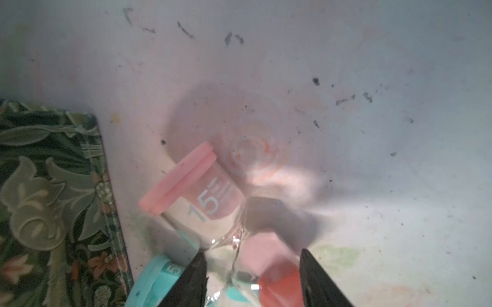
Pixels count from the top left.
The teal hourglass at column 156, row 282 is located 8.0cm from the end effector's fingertips.
